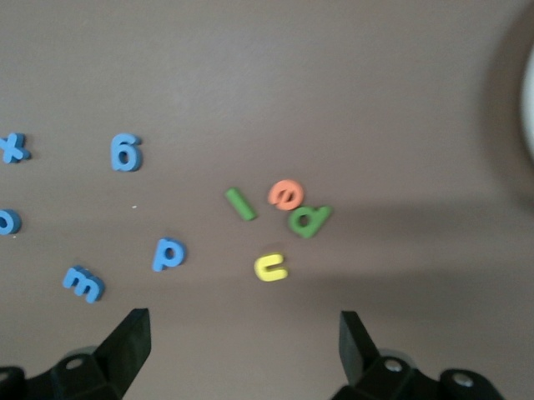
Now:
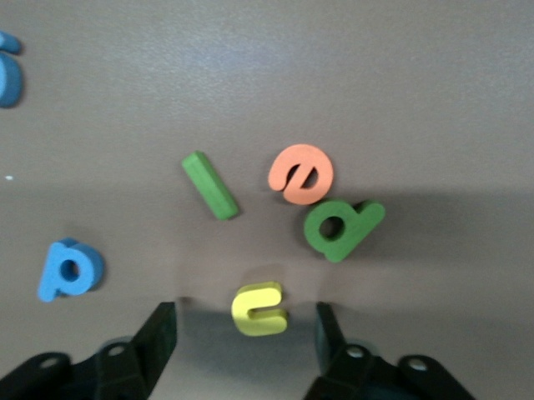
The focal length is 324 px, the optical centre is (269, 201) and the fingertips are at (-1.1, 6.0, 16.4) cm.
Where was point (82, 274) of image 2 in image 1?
[176, 255]
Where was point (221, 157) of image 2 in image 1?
[245, 188]
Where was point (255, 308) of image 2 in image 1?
[268, 266]
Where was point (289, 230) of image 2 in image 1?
[283, 223]
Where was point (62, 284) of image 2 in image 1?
[165, 261]
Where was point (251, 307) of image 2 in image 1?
[265, 265]
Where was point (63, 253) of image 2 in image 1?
[166, 244]
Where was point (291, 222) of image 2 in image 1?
[283, 219]
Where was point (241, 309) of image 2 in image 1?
[259, 267]
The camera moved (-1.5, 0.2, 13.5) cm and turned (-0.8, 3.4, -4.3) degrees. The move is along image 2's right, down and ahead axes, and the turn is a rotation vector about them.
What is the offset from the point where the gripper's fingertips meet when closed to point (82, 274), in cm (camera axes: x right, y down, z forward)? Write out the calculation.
Match in image 1: (176, 255)
Lens distortion: small
Corrected for the turn = (176, 255) rotated by (0.8, -3.4, 4.3) degrees = (151, 243)
Parallax in x = 151 - 82 = 69 px
Pixels from centre = 151 - 269 = -118 px
Depth = (focal length * move right - pixels from centre * move ahead) / parallax = (324 * (-1.5) - (-118) * 13.5) / 69 = (-486 - (-1593)) / 69 = 1107 / 69 = 16.0 cm
Right of the camera = (x - centre x) * depth / focal length = (82 - 269) * 16.0 / 324 = -9.2 cm
Down from the camera = (y - centre y) * depth / focal length = (274 - 201) * 16.0 / 324 = 3.6 cm
From the fingertips = (right, down, depth) - fingertips = (-9.2, 3.6, 16.0) - (-1.1, 6.0, 16.4) = (-8.1, -2.4, -0.4) cm
Would the fingertips close on that exact spot? no
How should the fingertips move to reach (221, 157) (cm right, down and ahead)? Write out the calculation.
Match in image 1: (245, 188)
Lens distortion: small
Corrected for the turn = (245, 188) rotated by (0.8, -3.4, 4.3) degrees = (227, 181)
Parallax in y = 181 - 157 = 24 px
Pixels from centre = 181 - 201 = -20 px
Depth = (focal length * move down - pixels from centre * move ahead) / parallax = (324 * 0.2 - (-20) * 13.5) / 24 = (64.8 - (-270)) / 24 = 334.8 / 24 = 14.0 cm
Right of the camera = (x - centre x) * depth / focal length = (221 - 269) * 14.0 / 324 = -2.1 cm
Down from the camera = (y - centre y) * depth / focal length = (157 - 201) * 14.0 / 324 = -1.9 cm
From the fingertips = (right, down, depth) - fingertips = (-2.1, -1.9, 14.0) - (-1.1, 6.0, 16.4) = (-1.0, -7.9, -2.4) cm
Would the fingertips close on that exact spot? no
